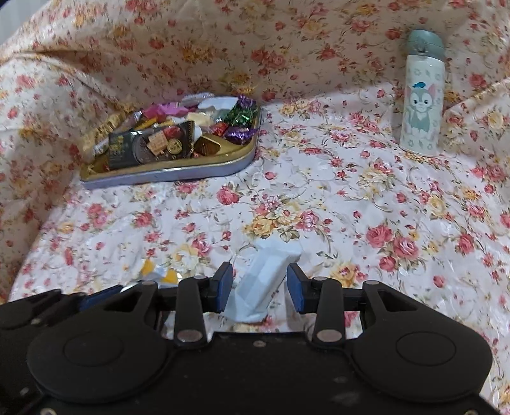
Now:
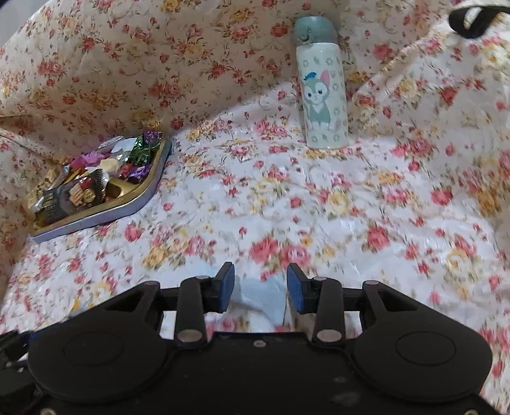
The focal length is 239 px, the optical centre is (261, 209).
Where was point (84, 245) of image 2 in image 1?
[158, 200]
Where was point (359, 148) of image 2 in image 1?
[446, 161]
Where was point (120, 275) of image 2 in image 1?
[214, 239]
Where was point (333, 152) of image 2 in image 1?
[426, 159]
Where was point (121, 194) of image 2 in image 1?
[219, 152]
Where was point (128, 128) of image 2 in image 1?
[215, 88]
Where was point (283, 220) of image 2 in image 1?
[393, 212]
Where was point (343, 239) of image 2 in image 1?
[442, 239]
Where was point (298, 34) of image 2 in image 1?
[416, 44]
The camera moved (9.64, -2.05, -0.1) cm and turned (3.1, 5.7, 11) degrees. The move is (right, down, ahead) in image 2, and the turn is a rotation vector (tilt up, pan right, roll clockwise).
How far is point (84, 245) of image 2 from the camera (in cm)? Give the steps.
In image 1: (158, 200)
Lens distortion: too large to triangulate
Depth by eye ≈ 26.7 cm
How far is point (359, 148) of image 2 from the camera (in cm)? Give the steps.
In image 1: (446, 161)
Lens distortion: too large to triangulate
Depth by eye ≈ 30.3 cm
